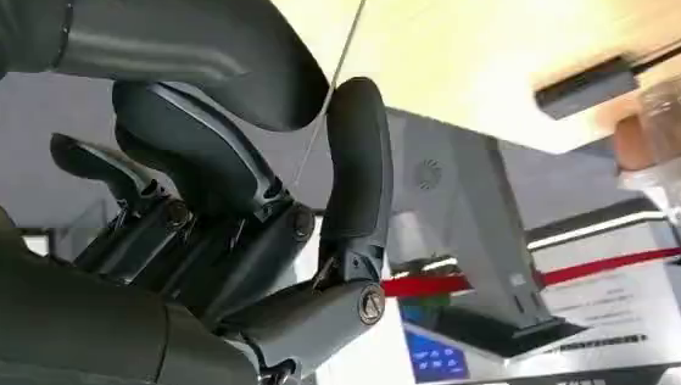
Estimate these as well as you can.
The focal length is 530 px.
**Now determine: pixel 484,258 or pixel 418,49, which is farther from the camera?**
pixel 484,258

**What's the depth of pixel 435,358 in this frame?**
5.10 metres

**Camera distance of pixel 517,65?**
0.37 metres

**In this picture, how far from the camera is pixel 406,145?**
1.58 metres

**Estimate how far from the lens pixel 441,227 is.**
1.49 metres

**If I'm looking through this camera, how far away is pixel 453,135?**
1.49 metres

**need distance pixel 517,65 to pixel 441,227**
1.15 metres

**How far off is pixel 453,135 from pixel 418,49?**
1.20 metres

